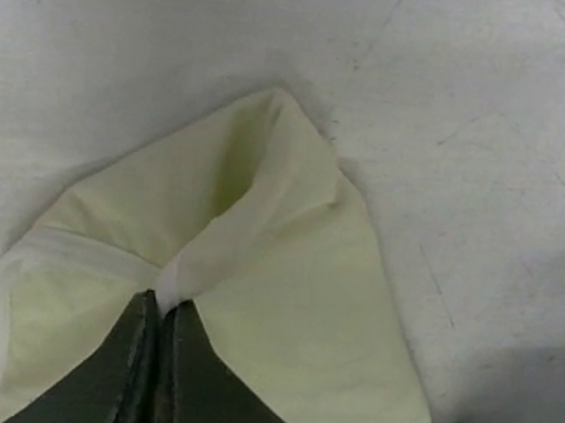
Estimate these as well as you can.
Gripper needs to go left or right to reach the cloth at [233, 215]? right
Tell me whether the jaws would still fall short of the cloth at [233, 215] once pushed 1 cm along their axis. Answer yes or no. yes
